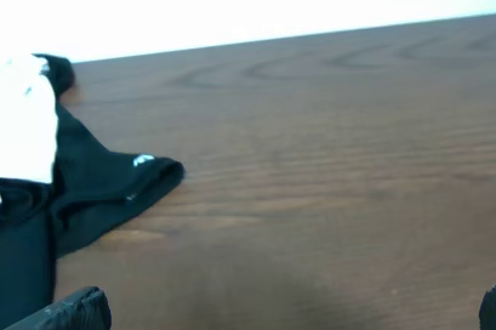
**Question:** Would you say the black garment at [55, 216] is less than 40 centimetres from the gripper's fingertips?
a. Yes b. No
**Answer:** a

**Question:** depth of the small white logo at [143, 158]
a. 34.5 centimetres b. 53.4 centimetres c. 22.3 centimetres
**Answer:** a

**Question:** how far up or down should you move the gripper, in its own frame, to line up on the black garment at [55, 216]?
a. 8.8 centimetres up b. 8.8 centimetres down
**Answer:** b

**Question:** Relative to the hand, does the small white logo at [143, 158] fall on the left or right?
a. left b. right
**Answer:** a

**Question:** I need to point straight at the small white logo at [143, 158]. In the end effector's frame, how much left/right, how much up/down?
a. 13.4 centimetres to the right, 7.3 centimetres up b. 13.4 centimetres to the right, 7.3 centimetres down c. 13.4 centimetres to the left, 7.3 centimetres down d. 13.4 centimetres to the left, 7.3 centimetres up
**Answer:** c

